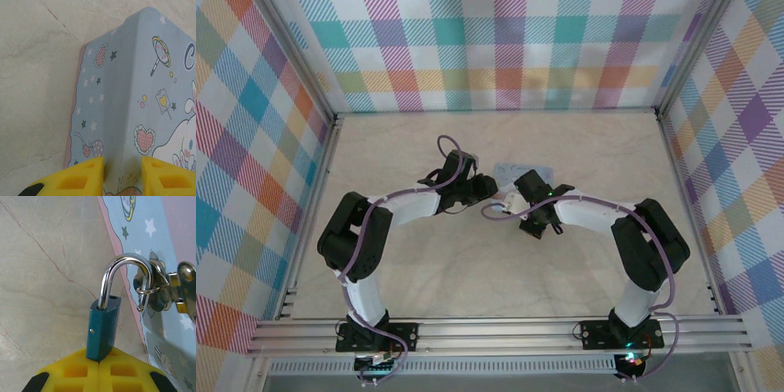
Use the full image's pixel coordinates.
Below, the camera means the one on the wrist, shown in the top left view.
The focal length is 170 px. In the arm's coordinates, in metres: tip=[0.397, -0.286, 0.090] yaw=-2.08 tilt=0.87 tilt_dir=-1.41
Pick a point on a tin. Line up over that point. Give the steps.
Tin: pixel (127, 85)
Going straight down, the gripper lands at: (122, 165)
Error right in the picture ≈ 0.002 m
Error up in the picture ≈ 0.045 m
Picture right, in the arm's axes = (cos(yaw), sin(yaw)) = (cos(-2.08), sin(-2.08)) = (-0.487, -0.873)
Picture up, in the arm's axes = (-sin(yaw), cos(yaw)) = (0.873, -0.487)
Move = error right · picture right + error up · picture up = 0.002 · (-0.487, -0.873) + 0.045 · (0.873, -0.487) = (0.038, -0.024) m
Target = tip + move = (0.397, -0.286) + (0.038, -0.024) = (0.435, -0.310) m
Length of the move = √(0.038² + (-0.024)²) = 0.045 m
Lined up before the move (within 0.02 m)? 0.045 ≥ 0.02, so no
